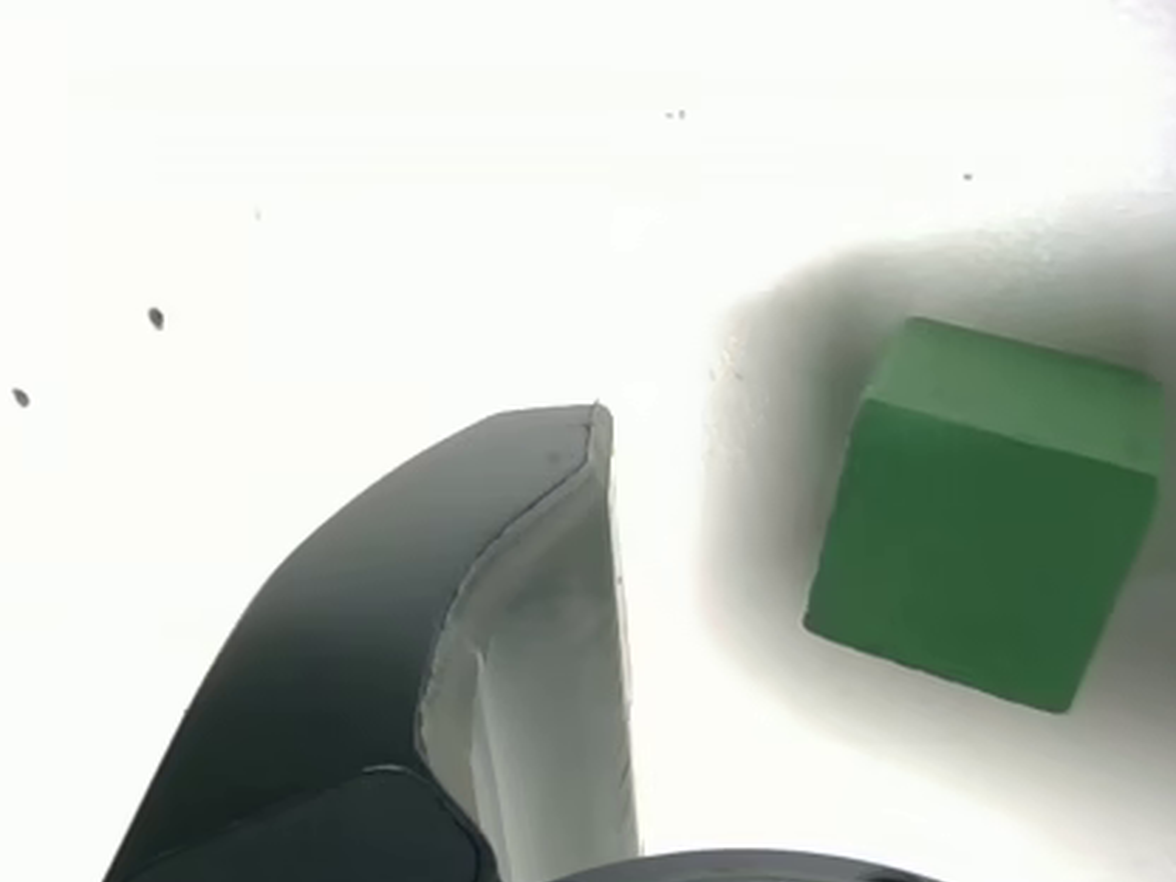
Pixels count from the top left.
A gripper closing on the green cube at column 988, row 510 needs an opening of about four centimetres.
